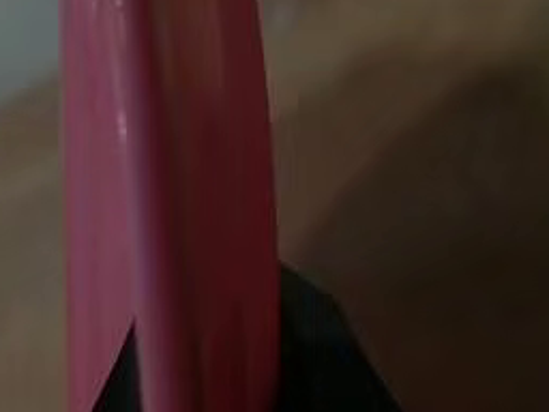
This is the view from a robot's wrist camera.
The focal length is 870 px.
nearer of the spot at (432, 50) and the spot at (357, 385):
The spot at (357, 385)
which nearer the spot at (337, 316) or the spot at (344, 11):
The spot at (337, 316)
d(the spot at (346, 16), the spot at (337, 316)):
256 mm
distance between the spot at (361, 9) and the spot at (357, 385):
262 mm
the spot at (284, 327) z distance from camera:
81 mm
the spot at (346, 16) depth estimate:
328 mm
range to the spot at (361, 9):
324 mm
